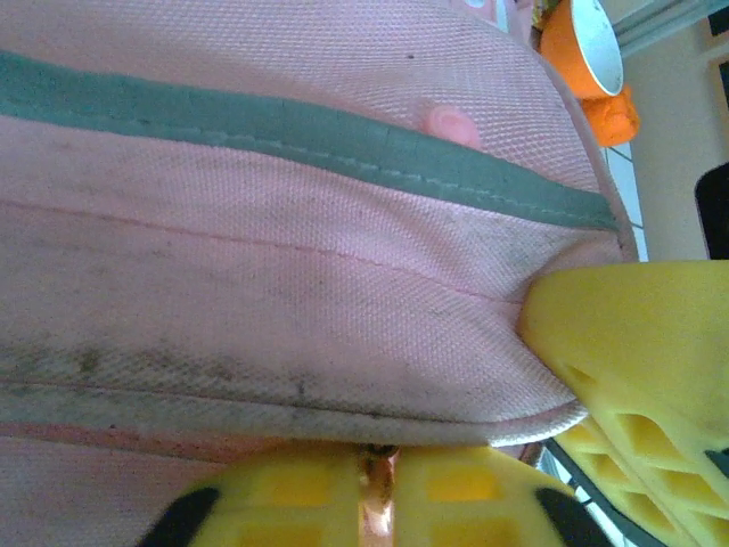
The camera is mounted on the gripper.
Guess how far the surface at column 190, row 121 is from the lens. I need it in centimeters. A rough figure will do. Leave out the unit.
8
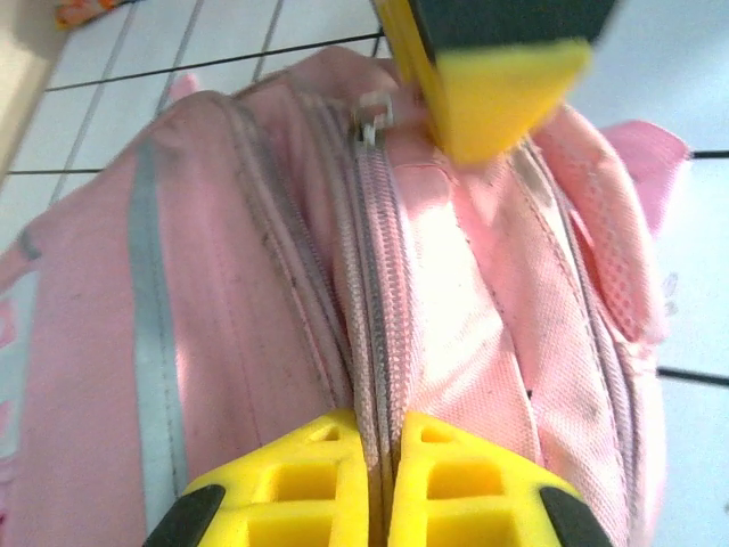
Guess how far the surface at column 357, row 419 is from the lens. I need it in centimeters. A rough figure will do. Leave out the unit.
8
